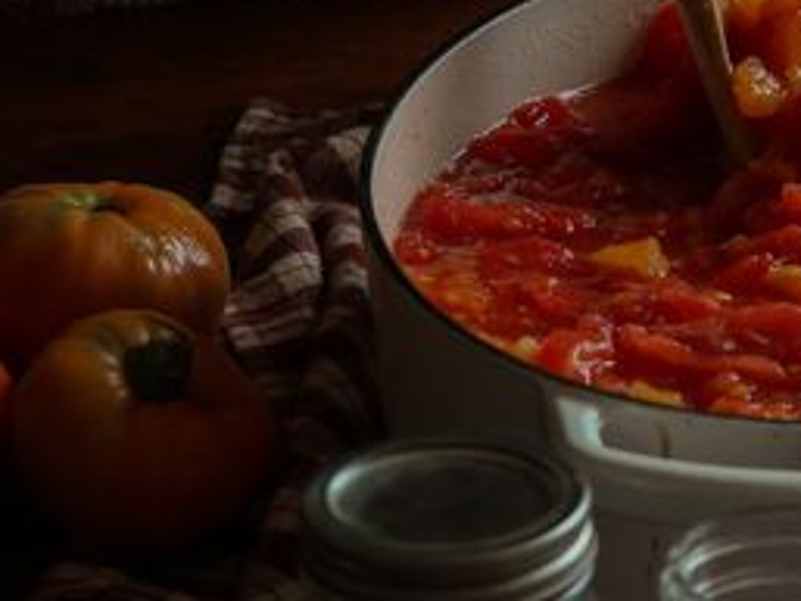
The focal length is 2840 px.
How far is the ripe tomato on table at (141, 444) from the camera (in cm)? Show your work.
Endpoints: (8, 431), (274, 429)
Physical size ~ 11.2 cm
Size in the image = sqrt((274 - 8)**2 + (431 - 429)**2) = 266 px
Depth = focal length * physical size / size in the image = 2840 * 11.2 / 266 = 119.6 cm
